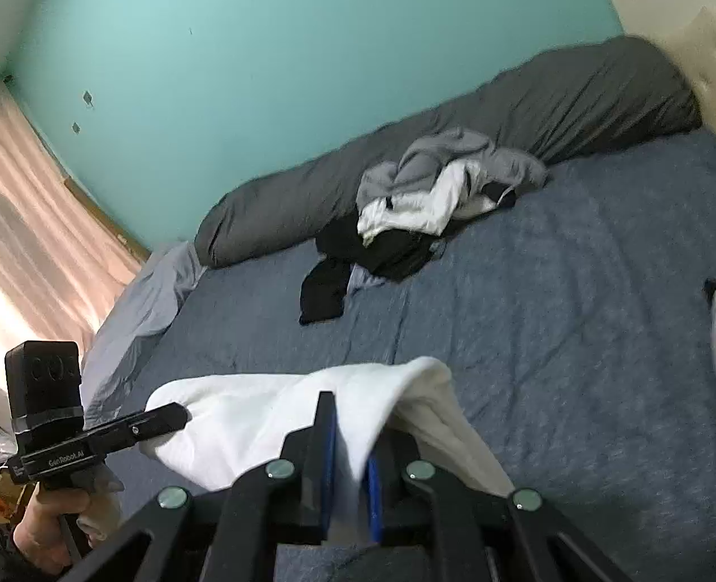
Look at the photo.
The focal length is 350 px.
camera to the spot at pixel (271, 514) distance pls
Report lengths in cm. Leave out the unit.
5.9
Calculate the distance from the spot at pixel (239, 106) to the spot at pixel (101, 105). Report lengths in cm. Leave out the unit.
78.3
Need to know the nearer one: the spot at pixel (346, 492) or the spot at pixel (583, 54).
spot at pixel (346, 492)
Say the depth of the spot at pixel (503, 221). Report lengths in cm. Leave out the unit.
71.7
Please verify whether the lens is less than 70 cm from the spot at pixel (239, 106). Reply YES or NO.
NO
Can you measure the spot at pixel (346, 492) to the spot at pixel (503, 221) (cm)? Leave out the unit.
74.7
